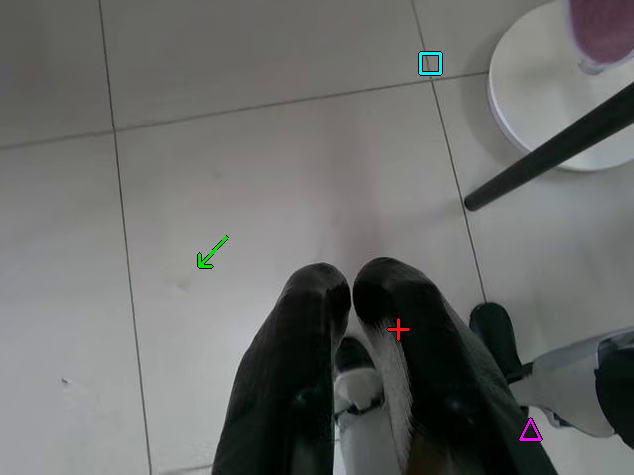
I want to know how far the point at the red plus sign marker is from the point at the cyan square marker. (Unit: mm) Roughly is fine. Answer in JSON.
{"value_mm": 788}
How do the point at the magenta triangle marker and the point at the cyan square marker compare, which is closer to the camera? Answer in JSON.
{"value": "point at the magenta triangle marker"}
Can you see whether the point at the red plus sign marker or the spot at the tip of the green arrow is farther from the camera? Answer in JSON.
{"value": "spot at the tip of the green arrow"}
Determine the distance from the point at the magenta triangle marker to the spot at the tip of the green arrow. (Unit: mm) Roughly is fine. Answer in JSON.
{"value_mm": 673}
